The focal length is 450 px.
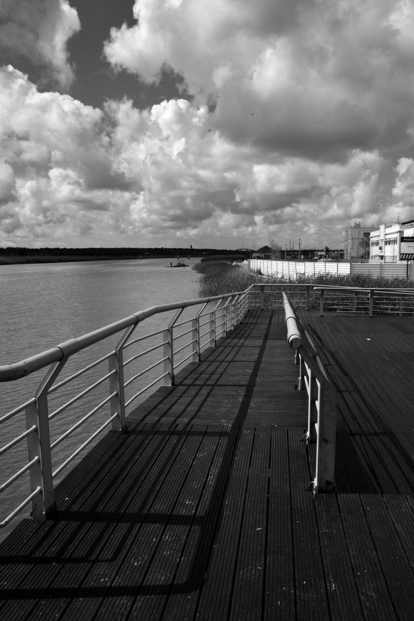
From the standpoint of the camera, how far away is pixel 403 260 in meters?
49.0

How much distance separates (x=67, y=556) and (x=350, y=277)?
85.5 feet

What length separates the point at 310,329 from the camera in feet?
35.3

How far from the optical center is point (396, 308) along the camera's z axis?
18530mm

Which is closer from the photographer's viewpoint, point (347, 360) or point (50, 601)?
point (50, 601)

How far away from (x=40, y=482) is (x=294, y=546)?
1527 millimetres

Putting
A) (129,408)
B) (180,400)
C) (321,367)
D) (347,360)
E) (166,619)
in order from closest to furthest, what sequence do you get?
(166,619)
(321,367)
(180,400)
(347,360)
(129,408)

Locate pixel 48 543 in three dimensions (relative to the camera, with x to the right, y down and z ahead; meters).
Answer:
(-0.89, 1.30, 2.54)

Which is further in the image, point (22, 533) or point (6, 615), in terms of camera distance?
point (22, 533)

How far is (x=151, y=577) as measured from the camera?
7.39ft

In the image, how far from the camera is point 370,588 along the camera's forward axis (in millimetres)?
2183

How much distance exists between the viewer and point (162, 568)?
2.31m

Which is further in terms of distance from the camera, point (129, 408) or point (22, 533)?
point (129, 408)

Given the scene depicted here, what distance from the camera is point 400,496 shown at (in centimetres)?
303

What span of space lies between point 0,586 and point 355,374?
17.4ft

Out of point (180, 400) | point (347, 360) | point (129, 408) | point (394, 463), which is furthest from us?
point (129, 408)

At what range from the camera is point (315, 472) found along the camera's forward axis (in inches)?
125

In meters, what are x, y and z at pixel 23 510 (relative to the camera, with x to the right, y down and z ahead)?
(-2.56, 2.80, 6.35)

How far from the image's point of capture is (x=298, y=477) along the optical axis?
328 centimetres

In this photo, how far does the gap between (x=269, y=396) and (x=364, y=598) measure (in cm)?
327

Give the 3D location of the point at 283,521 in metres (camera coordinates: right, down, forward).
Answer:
(0.46, 1.27, 2.73)

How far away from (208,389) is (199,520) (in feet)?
9.71

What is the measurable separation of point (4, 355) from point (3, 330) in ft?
20.3
